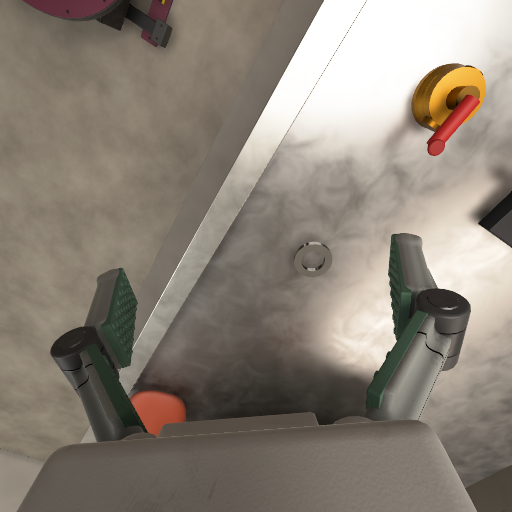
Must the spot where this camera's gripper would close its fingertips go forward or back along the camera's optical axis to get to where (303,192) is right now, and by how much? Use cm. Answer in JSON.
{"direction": "forward", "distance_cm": 31.7}

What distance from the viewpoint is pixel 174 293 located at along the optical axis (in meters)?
0.554

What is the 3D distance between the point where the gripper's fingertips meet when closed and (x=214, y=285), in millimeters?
420

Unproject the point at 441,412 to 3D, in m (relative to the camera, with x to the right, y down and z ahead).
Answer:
(0.469, 0.396, 0.742)

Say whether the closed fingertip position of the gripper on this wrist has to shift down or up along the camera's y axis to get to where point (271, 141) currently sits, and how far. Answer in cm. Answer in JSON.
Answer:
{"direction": "up", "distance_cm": 17.2}

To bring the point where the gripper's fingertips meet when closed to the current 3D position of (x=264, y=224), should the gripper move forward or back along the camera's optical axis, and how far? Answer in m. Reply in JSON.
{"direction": "forward", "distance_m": 0.346}

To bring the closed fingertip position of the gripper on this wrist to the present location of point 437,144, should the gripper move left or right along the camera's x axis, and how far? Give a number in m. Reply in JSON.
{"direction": "right", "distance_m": 0.223}

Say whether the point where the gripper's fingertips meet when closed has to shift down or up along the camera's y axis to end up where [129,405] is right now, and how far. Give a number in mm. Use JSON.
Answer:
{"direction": "down", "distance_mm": 34}

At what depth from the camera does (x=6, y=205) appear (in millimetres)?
1400

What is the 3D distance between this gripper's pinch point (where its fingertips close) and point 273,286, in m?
0.412

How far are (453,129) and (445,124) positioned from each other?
0.011 meters

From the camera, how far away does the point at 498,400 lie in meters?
0.715

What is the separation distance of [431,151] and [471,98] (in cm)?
6.6

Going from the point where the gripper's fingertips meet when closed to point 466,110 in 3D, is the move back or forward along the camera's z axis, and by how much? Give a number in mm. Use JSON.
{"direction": "forward", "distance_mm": 186}

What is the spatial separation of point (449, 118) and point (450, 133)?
17 millimetres

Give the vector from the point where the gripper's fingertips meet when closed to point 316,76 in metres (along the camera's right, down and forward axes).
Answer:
(0.079, -0.241, 0.222)

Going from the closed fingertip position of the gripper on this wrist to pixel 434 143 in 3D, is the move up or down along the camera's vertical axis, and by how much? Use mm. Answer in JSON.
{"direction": "up", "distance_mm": 145}

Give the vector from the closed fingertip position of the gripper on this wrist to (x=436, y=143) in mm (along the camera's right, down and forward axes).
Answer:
(221, -145, 201)

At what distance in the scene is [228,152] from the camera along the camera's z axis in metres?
1.259

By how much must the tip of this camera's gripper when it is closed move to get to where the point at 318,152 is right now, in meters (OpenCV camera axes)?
(0.095, -0.165, 0.287)
